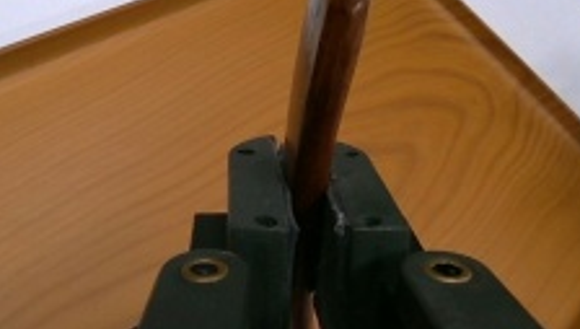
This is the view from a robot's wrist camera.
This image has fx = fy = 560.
Find a wooden tray and give the pixel.
[29, 187]
I wonder if the spot at pixel [547, 281] is further away from the camera than the spot at pixel [545, 169]. Reply YES or NO.
NO
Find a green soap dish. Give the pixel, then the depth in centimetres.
Not in the image
Which is further off, the spot at pixel [73, 29] or the spot at pixel [467, 136]?
The spot at pixel [467, 136]
